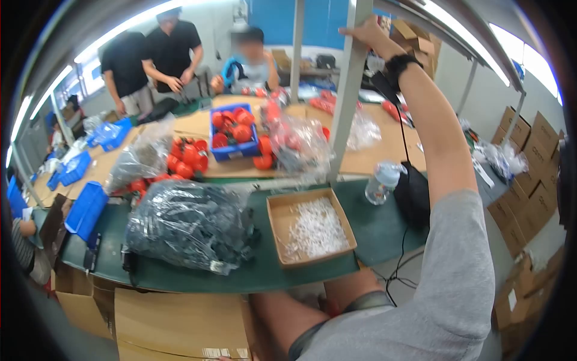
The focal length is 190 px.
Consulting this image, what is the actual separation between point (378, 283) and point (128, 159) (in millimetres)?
978

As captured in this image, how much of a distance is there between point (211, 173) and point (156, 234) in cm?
32.4

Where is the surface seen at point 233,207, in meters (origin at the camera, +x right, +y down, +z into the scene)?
(-0.144, 0.067, 0.462)

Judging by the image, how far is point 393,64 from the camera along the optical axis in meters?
0.218

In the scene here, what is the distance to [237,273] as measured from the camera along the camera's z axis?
0.379m

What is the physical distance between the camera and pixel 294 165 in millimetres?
590

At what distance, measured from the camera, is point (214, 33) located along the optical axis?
5.224 ft

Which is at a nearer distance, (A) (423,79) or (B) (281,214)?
(A) (423,79)

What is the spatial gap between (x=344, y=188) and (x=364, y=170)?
22.8 centimetres

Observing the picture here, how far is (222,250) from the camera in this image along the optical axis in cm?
39.3

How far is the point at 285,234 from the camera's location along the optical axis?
45.8 cm

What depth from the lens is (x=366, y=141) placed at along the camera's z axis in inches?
26.83

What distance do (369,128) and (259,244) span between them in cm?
60.6

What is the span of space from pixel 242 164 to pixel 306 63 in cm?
184.2

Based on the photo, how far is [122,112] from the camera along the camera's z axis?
3.587 ft

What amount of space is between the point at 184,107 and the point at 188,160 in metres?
0.759

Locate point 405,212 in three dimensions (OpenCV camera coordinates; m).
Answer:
(0.382, 0.101, 0.517)

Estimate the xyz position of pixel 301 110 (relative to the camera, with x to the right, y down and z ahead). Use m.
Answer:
(0.062, -0.392, 0.960)

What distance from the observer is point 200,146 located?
687mm
